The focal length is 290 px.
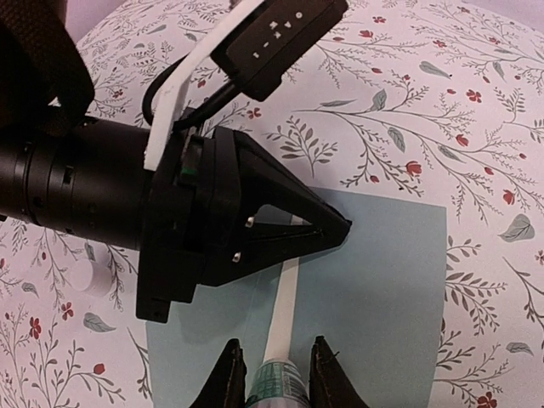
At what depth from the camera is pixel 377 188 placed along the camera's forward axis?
179 mm

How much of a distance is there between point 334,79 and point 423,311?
0.628ft

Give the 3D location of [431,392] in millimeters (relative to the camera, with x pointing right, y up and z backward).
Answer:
(87, -105, -119)

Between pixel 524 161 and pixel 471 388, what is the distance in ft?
0.56

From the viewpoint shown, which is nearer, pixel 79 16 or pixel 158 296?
pixel 158 296

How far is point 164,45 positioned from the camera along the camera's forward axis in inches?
12.08

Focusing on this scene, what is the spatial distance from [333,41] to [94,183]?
10.11 inches

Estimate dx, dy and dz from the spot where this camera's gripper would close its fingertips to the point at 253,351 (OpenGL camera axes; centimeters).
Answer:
(-1.2, -3.1, -5.3)

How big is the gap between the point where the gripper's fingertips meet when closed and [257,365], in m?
0.06

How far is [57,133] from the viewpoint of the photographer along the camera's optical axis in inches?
3.53

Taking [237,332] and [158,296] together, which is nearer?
[158,296]

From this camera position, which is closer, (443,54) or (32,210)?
(32,210)

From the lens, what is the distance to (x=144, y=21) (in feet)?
1.19

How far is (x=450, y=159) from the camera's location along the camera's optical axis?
179 mm

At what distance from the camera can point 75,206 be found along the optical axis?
96 mm

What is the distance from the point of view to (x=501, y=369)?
11.4 centimetres

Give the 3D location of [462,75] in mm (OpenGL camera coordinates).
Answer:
(179, 120, -215)

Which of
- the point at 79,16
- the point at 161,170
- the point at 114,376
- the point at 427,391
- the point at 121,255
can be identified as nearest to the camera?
the point at 161,170

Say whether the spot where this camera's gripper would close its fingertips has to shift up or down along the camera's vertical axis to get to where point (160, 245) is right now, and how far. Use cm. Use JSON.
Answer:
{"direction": "up", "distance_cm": 3.9}

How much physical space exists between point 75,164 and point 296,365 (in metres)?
0.14

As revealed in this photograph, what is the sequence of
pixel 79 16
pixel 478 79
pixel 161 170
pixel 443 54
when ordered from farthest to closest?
pixel 79 16 → pixel 443 54 → pixel 478 79 → pixel 161 170

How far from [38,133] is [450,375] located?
0.766 ft

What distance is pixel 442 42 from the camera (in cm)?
23.9

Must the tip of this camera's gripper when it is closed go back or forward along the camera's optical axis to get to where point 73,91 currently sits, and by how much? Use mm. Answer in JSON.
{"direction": "back", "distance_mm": 25}

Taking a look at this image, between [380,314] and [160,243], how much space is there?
12.3 cm

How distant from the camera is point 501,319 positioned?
0.417ft

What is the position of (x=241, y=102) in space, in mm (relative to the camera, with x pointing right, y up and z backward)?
(-26, 84, -232)
